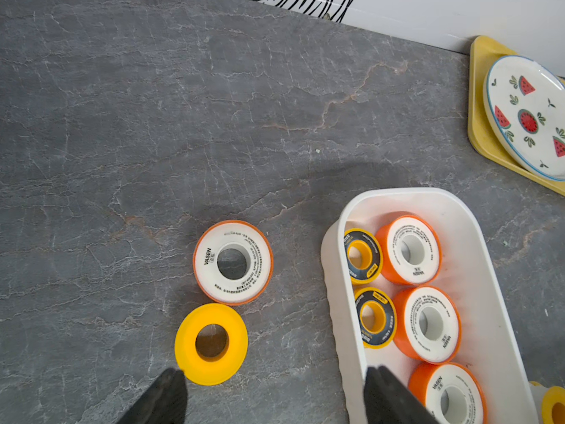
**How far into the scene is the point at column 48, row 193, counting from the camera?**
Around 242 millimeters.

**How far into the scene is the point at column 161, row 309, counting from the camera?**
Around 244 millimeters.

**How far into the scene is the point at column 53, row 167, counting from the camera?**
Around 249 millimeters.

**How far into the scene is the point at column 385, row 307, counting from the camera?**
Around 286 millimeters.

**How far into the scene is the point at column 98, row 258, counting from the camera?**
Around 240 millimeters.

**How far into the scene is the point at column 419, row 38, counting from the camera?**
Around 476 millimeters.

